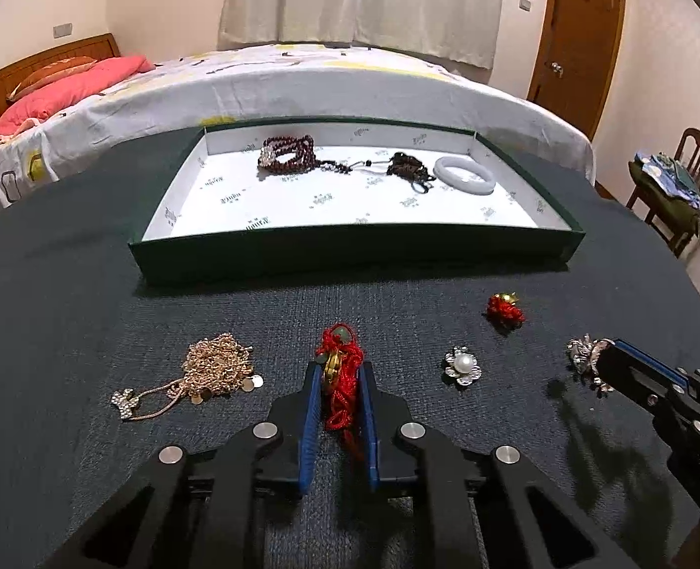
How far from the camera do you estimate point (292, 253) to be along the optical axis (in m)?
0.168

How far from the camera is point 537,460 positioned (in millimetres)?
112

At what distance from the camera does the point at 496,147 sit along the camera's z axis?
304 mm

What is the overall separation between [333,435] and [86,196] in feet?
1.194

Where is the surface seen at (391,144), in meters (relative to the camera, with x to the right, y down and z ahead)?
(0.049, -0.165, 0.334)

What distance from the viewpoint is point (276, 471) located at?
6.5 centimetres

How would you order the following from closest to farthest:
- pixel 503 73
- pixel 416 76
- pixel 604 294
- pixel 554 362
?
pixel 554 362, pixel 604 294, pixel 416 76, pixel 503 73

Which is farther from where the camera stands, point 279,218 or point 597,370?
point 279,218

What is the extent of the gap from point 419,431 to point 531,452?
91 millimetres

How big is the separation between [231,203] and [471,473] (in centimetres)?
23.9

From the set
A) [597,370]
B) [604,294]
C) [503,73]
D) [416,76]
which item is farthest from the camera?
[503,73]

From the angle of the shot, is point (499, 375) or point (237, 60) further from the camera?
point (237, 60)

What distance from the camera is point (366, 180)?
271mm

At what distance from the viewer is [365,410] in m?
0.088

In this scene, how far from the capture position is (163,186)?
0.194 m

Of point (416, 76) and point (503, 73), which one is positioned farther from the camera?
point (503, 73)

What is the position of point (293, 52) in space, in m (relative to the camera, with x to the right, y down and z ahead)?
(-0.206, -0.892, 0.913)

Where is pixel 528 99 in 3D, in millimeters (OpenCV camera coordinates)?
(1295, -1347, 1642)

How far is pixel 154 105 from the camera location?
17.17 inches

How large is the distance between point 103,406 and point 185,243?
99mm

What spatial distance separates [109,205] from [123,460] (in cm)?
24.9

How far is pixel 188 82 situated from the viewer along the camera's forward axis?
1.430 feet

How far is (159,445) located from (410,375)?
125 mm
